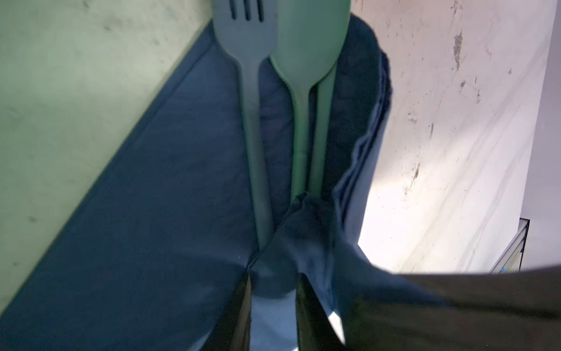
Roughly how far is the surface at (x=326, y=120) from the surface at (x=439, y=157) in the actual scene?
15.7 centimeters
Where along the depth axis is the surface at (x=403, y=52), counting from the camera?
13.5 centimeters
Distance of the surface at (x=83, y=222) from the lens?
6.3 centimeters
Is the surface at (x=450, y=45) set back farther from the camera than the surface at (x=326, y=120)? (Y/N)
Y
Is the surface at (x=152, y=205) less than 20 centimeters out from the lens? (Y/N)
Y
distance camera the surface at (x=439, y=157)
18.4 centimeters
How far is the surface at (x=284, y=111) from where the picture was taken?
9.1 centimeters
The surface at (x=403, y=52) from the surface at (x=83, y=222), distance?
18.9 centimeters
